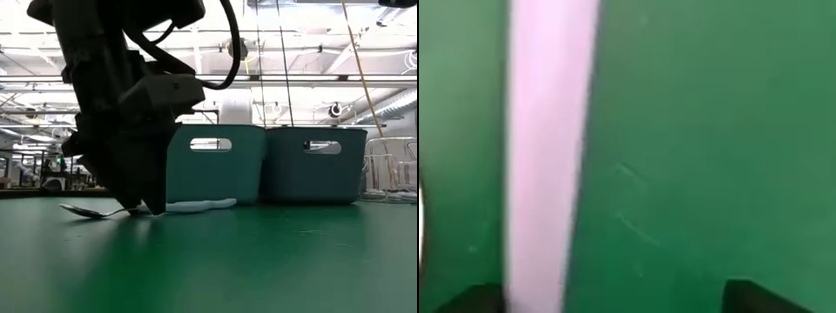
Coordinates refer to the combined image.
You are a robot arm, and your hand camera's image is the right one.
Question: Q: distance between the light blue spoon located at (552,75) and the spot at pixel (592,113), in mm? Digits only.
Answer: 11

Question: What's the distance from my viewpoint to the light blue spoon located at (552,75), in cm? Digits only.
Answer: 8.7

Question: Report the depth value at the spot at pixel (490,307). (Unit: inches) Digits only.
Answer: 3.5

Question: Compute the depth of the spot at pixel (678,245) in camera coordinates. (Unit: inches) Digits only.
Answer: 3.9

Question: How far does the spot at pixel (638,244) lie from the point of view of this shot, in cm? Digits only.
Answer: 9.7

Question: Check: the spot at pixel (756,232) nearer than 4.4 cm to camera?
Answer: no

